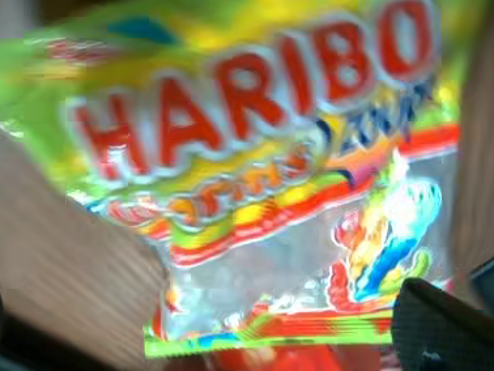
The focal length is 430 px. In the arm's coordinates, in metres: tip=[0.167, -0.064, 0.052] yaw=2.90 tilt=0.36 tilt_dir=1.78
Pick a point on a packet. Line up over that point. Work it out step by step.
Packet: pixel (233, 109)
Where the gripper would land: (174, 197)
Gap right in the image ≈ 0.018 m
Gap up in the image ≈ 0.021 m
Image right, in the arm's axes = (cos(yaw), sin(yaw)) = (cos(2.90), sin(2.90)) = (-0.971, 0.239)
Image up, in the arm's axes = (-sin(yaw), cos(yaw)) = (-0.239, -0.971)
Move = gap right × image right + gap up × image up = 0.018 × (-0.971, 0.239) + 0.021 × (-0.239, -0.971) = (-0.022, -0.016) m
New position = tip + move = (0.167, -0.064) + (-0.022, -0.016) = (0.145, -0.080) m
Distance to move = √((-0.022)² + (-0.016)²) = 0.027 m
Already lined up (within 0.02 m)? 0.027 ≥ 0.02, so no
